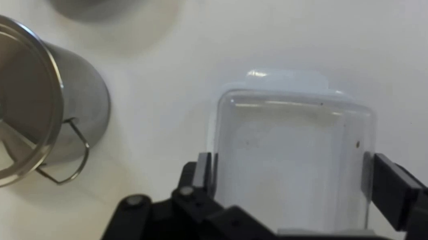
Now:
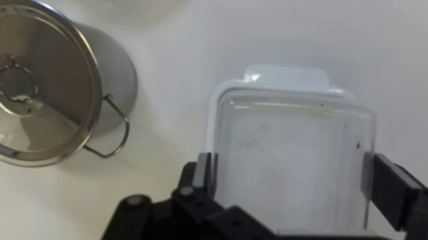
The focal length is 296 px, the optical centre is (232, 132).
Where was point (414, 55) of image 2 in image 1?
[387, 102]
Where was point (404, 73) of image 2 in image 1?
[378, 119]
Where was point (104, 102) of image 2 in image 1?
[65, 124]
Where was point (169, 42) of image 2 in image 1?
[148, 73]
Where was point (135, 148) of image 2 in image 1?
[102, 178]
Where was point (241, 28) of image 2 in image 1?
[220, 65]
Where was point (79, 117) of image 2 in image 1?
[38, 137]
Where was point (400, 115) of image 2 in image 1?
hidden
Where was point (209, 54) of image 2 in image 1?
[186, 87]
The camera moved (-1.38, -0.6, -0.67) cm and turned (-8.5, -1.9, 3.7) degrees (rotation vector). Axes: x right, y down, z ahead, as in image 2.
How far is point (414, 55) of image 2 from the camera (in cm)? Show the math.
Match in image 1: (387, 102)
Lens distortion: small
Without the rotation = (387, 102) rotated by (8.5, 1.9, -3.7) degrees = (401, 45)
Shift in x = 401 − 414 = -13 px
Pixels from centre = 401 − 232 = 169 px
Depth = (focal length × move right − pixels from centre × move ahead) ÷ shift = (296 × (-1.38) − 169 × (-0.67)) ÷ (-13) = (-408.48 − (-113.23)) ÷ (-13) = -295.25 ÷ (-13) = 22.7 cm
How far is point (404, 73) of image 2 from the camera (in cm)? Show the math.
Match in image 1: (378, 119)
Lens distortion: small
Without the rotation = (378, 119) rotated by (8.5, 1.9, -3.7) degrees = (391, 64)
Shift in x = 391 − 404 = -13 px
Pixels from centre = 391 − 232 = 159 px
Depth = (focal length × move right − pixels from centre × move ahead) ÷ shift = (296 × (-1.38) − 159 × (-0.67)) ÷ (-13) = (-408.48 − (-106.53)) ÷ (-13) = -301.95 ÷ (-13) = 23.2 cm
